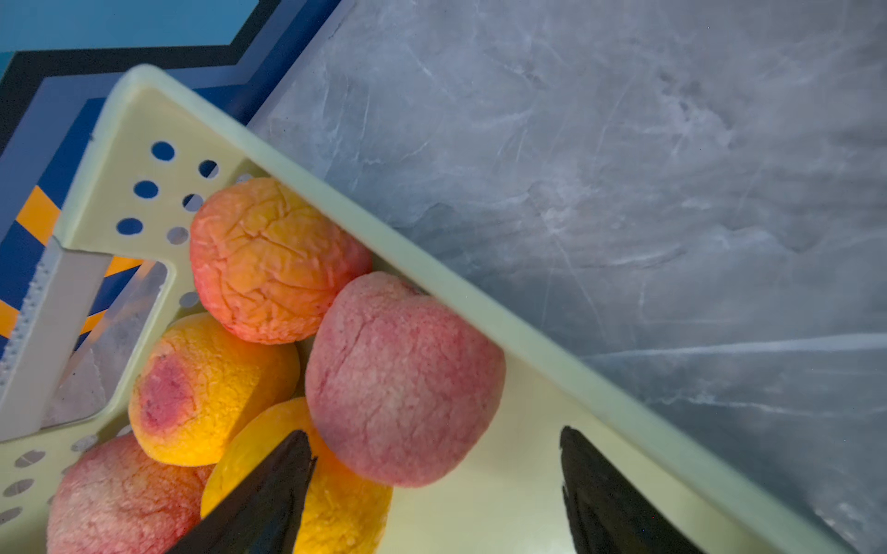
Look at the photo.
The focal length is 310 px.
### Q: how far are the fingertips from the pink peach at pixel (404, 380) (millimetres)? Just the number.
26

